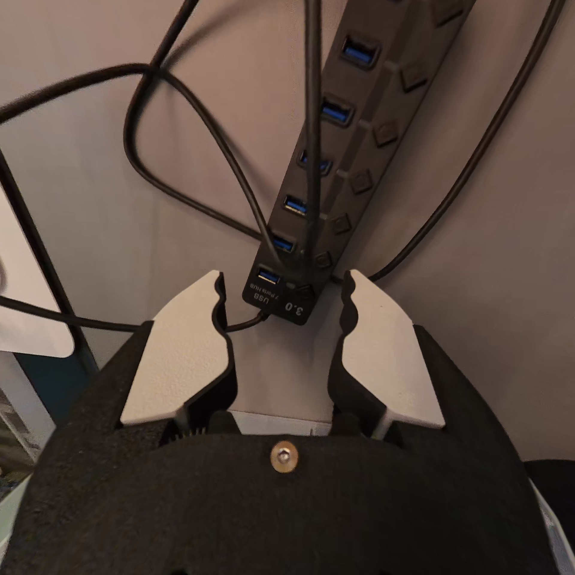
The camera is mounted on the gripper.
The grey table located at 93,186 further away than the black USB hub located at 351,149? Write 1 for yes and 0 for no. 1
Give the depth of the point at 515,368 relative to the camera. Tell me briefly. Maybe 16.5 centimetres.
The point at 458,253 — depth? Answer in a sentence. The point at 458,253 sits about 14.5 centimetres away.
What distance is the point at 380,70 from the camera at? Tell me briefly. Approximately 10.2 centimetres.
